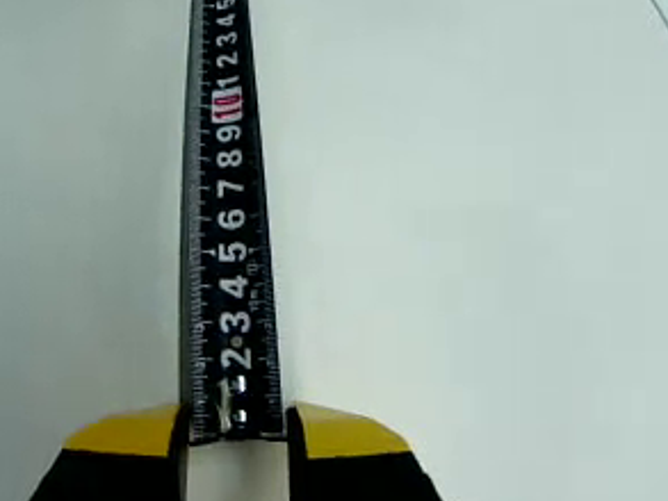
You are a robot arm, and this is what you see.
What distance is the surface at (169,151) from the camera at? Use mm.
151 millimetres
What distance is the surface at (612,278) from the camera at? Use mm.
180 millimetres
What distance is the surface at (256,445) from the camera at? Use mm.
131 millimetres
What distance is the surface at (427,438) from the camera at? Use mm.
144 millimetres
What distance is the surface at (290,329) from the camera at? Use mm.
144 millimetres
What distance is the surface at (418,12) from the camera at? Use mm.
198 millimetres
